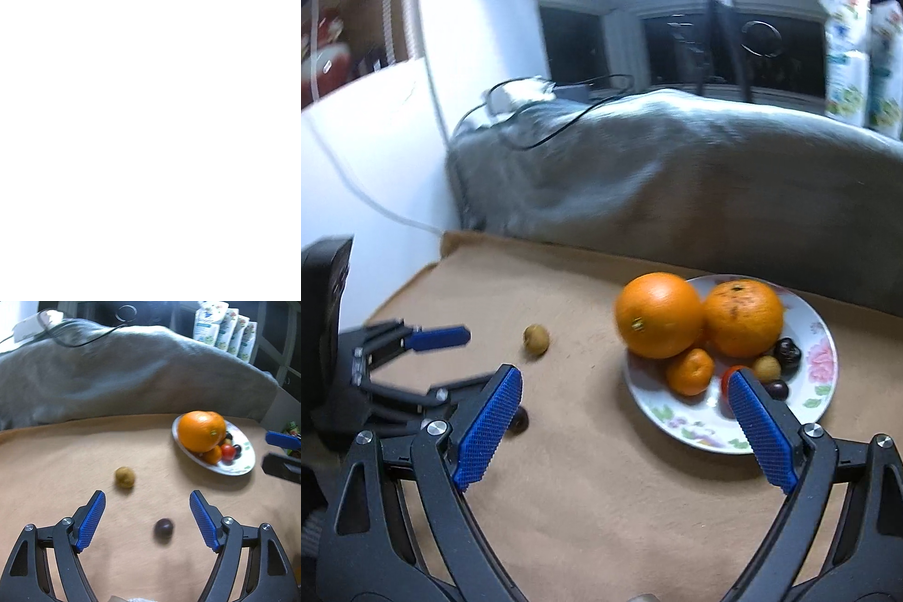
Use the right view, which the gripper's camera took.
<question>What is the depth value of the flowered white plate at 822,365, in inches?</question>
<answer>6.8 inches.</answer>
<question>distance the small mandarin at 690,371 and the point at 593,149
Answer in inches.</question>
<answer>9.2 inches.</answer>
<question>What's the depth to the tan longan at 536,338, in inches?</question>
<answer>10.5 inches.</answer>
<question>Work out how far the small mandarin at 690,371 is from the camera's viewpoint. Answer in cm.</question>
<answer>19.7 centimeters.</answer>
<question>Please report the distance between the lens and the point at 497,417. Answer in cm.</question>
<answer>8.9 centimeters.</answer>
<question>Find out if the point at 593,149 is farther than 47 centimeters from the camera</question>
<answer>No.</answer>
